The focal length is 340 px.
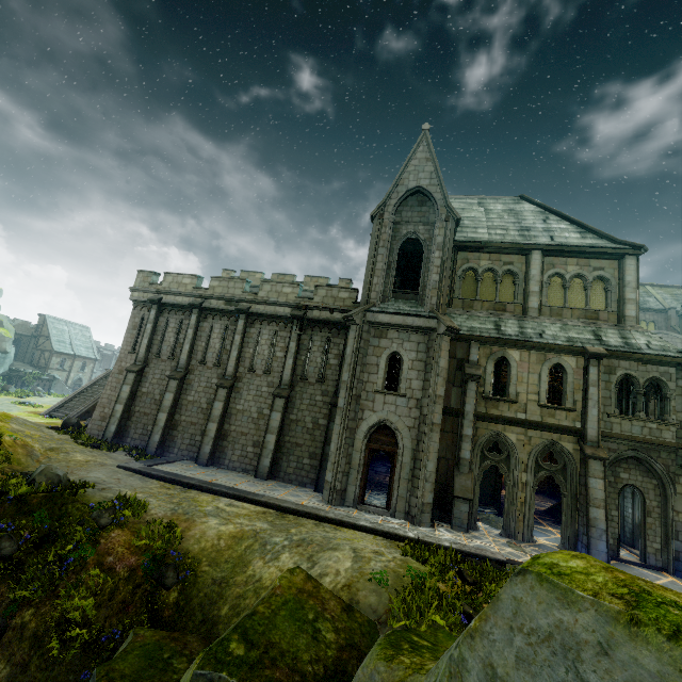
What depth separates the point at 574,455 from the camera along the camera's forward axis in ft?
47.1

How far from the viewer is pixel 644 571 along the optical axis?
1282 centimetres

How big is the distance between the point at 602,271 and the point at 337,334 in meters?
13.8

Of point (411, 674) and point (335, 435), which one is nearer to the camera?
point (411, 674)

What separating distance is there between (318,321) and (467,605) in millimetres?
14193

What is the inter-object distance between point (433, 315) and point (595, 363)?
7143 mm

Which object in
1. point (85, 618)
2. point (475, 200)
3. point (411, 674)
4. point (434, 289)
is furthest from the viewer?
point (475, 200)

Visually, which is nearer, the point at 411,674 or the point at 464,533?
the point at 411,674

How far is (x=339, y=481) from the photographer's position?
1488cm

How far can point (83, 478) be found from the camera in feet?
41.9

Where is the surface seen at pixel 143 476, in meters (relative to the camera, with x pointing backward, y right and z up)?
(-14.65, -8.49, -5.84)

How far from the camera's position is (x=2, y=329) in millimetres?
49094

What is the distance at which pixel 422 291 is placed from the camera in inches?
658

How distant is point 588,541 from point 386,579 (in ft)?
30.9

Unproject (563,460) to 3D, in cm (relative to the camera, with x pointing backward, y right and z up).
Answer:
(-1448, 943, -509)

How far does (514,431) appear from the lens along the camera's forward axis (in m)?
15.0

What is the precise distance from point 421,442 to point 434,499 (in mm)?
2739

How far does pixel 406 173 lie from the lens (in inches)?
704

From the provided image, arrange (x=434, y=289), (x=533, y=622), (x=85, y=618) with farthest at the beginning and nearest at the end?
1. (x=434, y=289)
2. (x=85, y=618)
3. (x=533, y=622)

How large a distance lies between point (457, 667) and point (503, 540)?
40.7 feet

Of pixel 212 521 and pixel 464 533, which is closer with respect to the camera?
pixel 212 521

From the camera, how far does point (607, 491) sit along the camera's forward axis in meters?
14.1

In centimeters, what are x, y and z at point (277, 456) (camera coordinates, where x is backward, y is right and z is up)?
(-1791, -333, -607)
